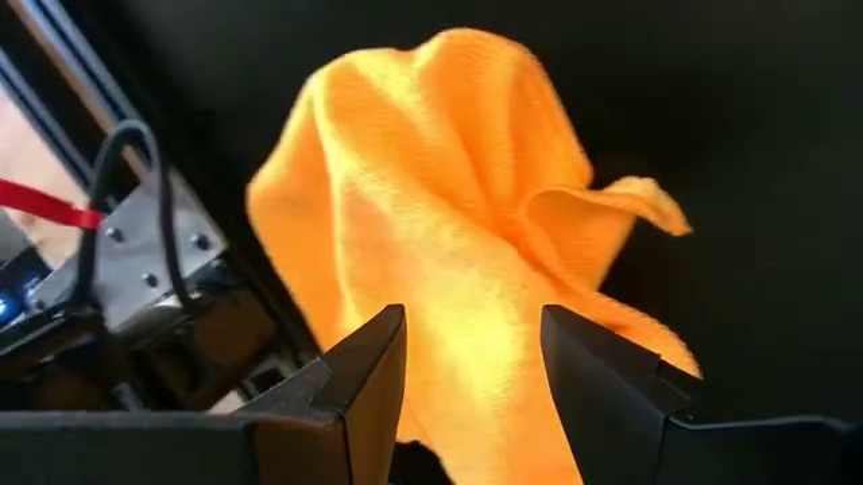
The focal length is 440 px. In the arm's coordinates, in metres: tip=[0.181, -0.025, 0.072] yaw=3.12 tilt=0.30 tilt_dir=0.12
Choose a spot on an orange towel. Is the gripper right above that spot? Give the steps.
Orange towel: pixel (459, 189)
Spot straight below the gripper: (501, 260)
Offset right in the picture ≈ -0.018 m
Offset up in the picture ≈ 0.019 m
Picture right, in the arm's axes = (cos(yaw), sin(yaw)) = (cos(3.12), sin(3.12)) = (-1.000, 0.022)
Picture up, in the arm's axes = (-sin(yaw), cos(yaw)) = (-0.022, -1.000)
Move = offset right × picture right + offset up × picture up = -0.018 × (-1.000, 0.022) + 0.019 × (-0.022, -1.000) = (0.018, -0.019) m
Target = tip + move = (0.181, -0.025) + (0.018, -0.019) = (0.199, -0.044) m
Distance to move = √(0.018² + (-0.019)²) = 0.026 m
Lined up (within 0.02 m)? 0.026 ≥ 0.02, so no
